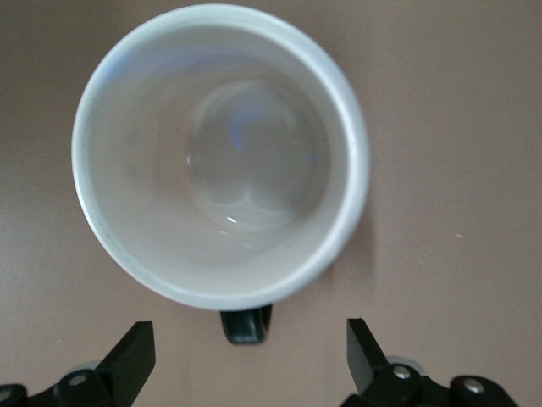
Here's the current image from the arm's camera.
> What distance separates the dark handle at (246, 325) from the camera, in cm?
Approx. 14.0 cm
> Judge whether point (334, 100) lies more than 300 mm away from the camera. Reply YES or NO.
NO
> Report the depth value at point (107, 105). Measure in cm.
Approx. 11.6 cm
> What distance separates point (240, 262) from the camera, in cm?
Approx. 13.5 cm
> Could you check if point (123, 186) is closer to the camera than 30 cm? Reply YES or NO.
YES
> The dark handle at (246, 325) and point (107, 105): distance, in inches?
Approx. 4.0 in
